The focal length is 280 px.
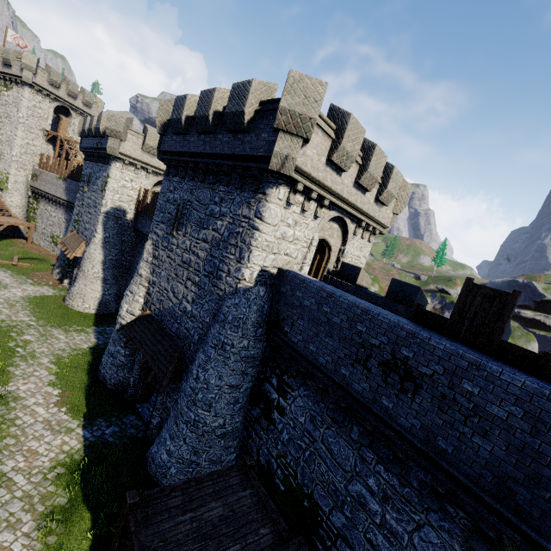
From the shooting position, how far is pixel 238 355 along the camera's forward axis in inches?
440

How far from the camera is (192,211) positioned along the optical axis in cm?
1411

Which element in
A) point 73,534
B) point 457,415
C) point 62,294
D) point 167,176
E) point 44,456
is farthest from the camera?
point 62,294

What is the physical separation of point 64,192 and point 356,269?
38.6 metres

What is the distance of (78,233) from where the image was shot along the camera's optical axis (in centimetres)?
2797

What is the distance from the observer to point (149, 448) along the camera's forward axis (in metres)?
13.3

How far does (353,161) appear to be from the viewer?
38.5 ft

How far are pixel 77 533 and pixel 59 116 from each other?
5174cm

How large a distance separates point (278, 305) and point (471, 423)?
7212mm

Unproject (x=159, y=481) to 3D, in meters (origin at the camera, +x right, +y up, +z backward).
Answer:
(-4.79, -8.53, -11.40)

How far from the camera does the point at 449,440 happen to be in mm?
6258

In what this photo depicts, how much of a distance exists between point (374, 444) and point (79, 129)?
37.1 meters

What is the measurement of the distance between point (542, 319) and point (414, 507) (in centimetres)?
7575

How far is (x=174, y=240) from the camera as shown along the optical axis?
1502 centimetres

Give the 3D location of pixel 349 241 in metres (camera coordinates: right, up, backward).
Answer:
(4.16, 1.90, -15.39)

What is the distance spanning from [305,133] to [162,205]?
34.1 ft

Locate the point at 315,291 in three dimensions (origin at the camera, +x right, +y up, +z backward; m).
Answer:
(1.47, -0.58, -10.10)

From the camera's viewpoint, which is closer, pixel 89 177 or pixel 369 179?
pixel 369 179

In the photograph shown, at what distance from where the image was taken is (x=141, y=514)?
7453mm

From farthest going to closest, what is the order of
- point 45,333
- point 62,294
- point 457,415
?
point 62,294, point 45,333, point 457,415

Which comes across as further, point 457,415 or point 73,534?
point 73,534

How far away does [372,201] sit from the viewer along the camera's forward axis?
585 inches

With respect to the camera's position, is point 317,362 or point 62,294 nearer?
point 317,362
